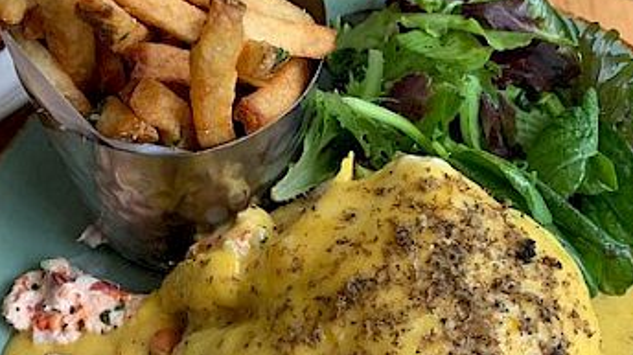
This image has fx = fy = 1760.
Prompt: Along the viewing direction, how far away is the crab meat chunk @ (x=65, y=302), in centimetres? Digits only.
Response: 62.9

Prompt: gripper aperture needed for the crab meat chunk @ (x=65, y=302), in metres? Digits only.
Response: 0.030

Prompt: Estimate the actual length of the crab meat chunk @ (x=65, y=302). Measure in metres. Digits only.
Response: 0.047

